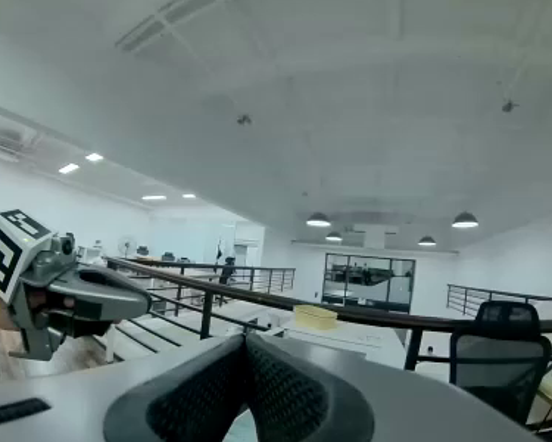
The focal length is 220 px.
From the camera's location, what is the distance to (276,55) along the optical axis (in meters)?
2.285

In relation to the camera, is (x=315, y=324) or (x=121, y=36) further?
(x=121, y=36)

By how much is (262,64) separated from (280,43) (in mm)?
354

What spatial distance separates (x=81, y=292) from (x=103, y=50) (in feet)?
10.119

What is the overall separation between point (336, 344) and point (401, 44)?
291.2 cm

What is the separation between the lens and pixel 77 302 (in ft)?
0.512

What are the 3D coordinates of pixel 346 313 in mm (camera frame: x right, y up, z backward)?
(397, -503, -1163)

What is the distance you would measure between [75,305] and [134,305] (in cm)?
6.0

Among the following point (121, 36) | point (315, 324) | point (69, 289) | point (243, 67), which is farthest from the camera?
point (243, 67)

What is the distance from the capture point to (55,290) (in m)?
0.147

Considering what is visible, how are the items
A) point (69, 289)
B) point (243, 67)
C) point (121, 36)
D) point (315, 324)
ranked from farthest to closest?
point (243, 67), point (121, 36), point (315, 324), point (69, 289)

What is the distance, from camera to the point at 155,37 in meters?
1.767

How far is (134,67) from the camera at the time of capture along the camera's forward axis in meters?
2.066

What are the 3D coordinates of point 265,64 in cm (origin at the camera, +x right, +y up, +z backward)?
(-8.5, 191.0, -240.5)

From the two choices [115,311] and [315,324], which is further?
[315,324]

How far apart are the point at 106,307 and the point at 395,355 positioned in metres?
0.793

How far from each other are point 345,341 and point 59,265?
0.786 metres

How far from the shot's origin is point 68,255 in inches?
7.48

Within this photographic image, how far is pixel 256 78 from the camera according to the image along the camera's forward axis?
2608mm

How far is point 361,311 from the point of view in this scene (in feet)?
3.826

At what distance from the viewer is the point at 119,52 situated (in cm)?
186.4

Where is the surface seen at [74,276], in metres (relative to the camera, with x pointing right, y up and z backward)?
(-0.215, -0.059, -0.179)
